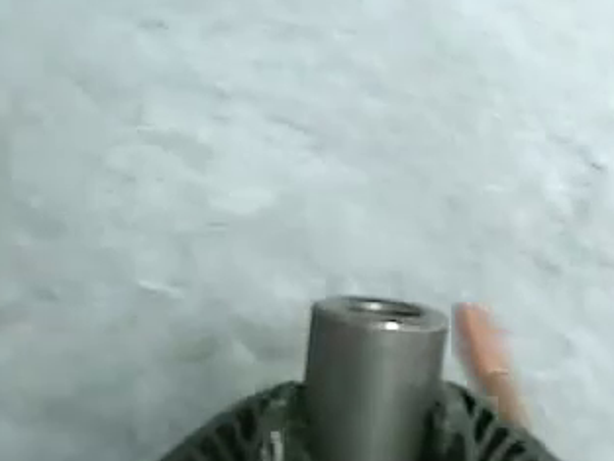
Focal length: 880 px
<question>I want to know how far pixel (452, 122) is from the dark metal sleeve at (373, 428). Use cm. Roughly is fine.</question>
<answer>About 22 cm</answer>
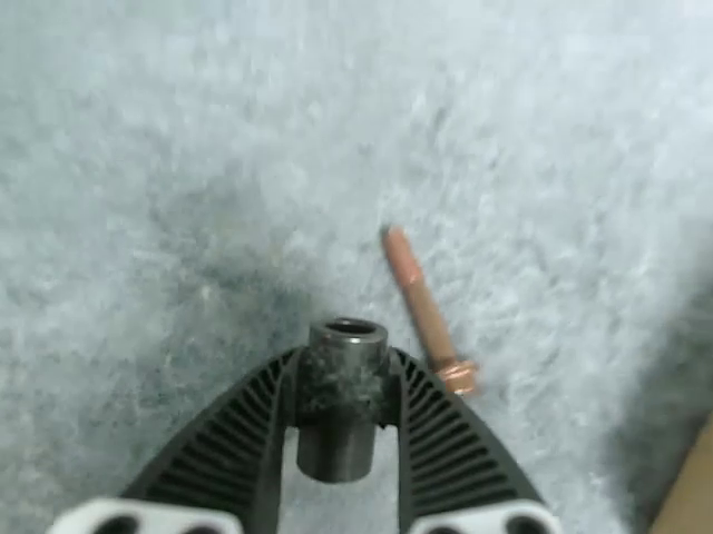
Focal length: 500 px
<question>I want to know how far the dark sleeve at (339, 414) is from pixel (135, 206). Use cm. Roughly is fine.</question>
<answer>About 15 cm</answer>
